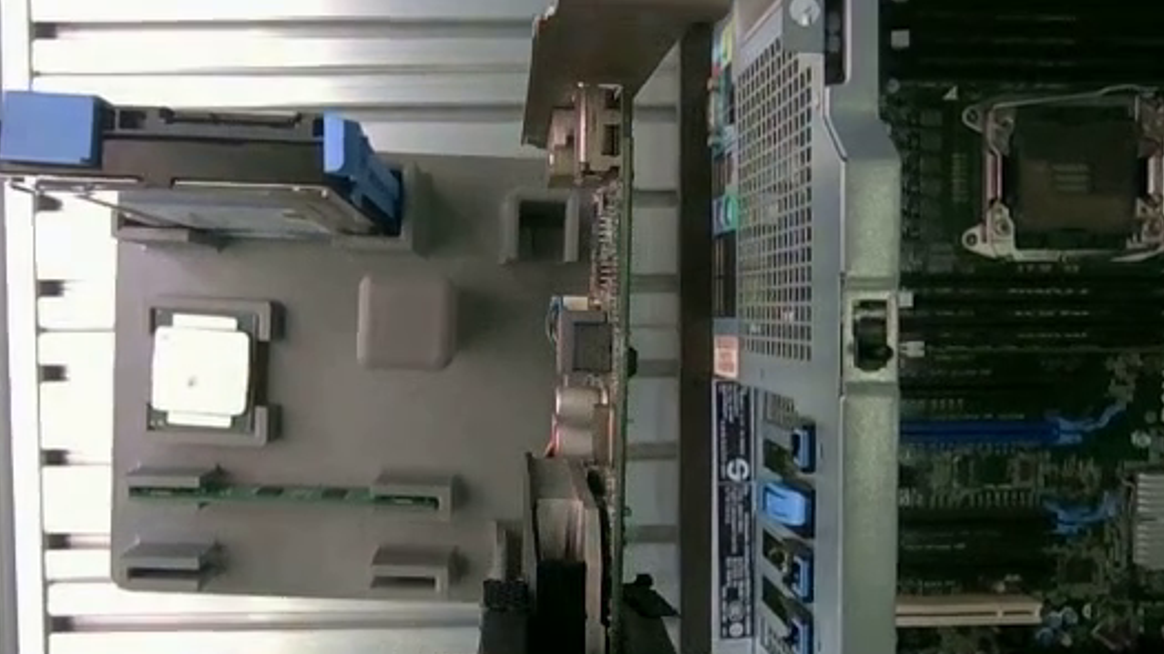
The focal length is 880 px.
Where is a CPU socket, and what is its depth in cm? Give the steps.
Pixel: (1071, 182)
Edges: (983, 175), (1162, 175)
Span in pixels = 1162 - 983 = 179 px
Real span ≈ 8.2 cm
Depth = focal length · real span / span in pixels = 880 · 8.2 / 179 = 40.3 cm
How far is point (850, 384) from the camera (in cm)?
24.7
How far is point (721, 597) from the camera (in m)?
0.40
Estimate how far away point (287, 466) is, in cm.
40.8
